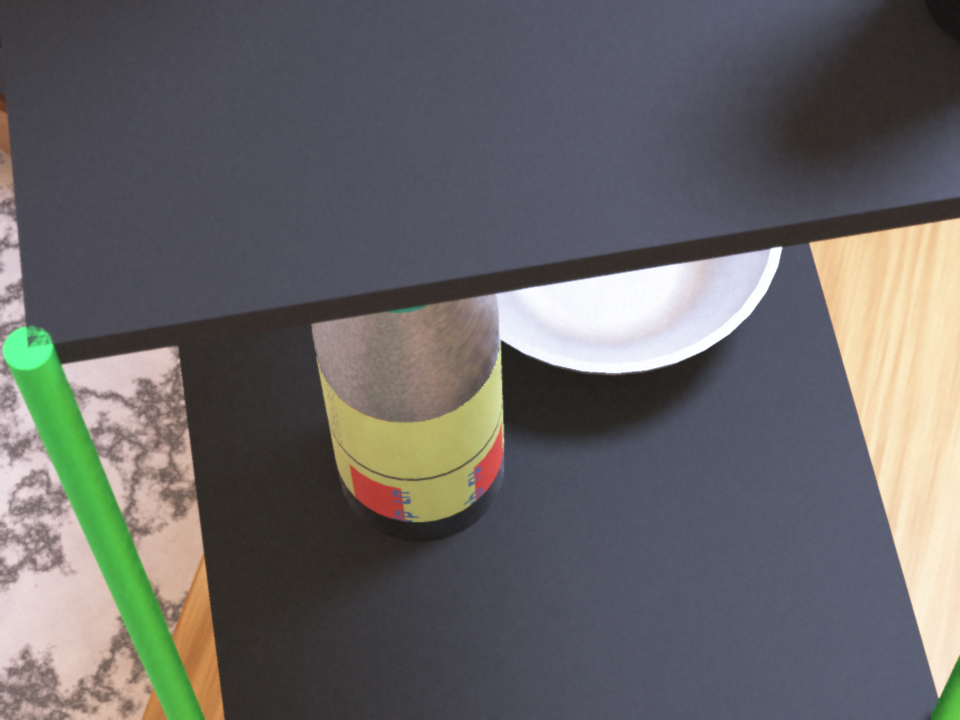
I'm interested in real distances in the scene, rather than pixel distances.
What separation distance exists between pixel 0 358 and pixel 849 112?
1.756 m

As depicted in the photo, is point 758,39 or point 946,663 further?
point 946,663

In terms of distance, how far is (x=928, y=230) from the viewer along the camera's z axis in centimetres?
107.6

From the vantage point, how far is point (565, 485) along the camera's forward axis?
2.241ft

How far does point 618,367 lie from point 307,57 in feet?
0.928

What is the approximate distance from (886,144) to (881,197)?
0.43 inches

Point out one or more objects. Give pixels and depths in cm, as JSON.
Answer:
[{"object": "bottle", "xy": [416, 414], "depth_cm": 60.0}]

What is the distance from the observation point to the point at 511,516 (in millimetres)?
679

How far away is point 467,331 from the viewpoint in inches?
23.19

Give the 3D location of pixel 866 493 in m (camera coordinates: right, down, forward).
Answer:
(0.118, 0.041, 0.679)

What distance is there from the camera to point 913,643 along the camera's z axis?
65.6 cm

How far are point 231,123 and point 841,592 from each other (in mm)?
331

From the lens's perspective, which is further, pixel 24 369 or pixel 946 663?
pixel 946 663

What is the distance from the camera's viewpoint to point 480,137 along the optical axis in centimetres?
38.9

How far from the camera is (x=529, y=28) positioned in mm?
400

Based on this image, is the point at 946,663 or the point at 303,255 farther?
the point at 946,663

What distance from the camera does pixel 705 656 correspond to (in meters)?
0.656

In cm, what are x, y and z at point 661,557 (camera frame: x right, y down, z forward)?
(5.5, 5.9, 67.1)
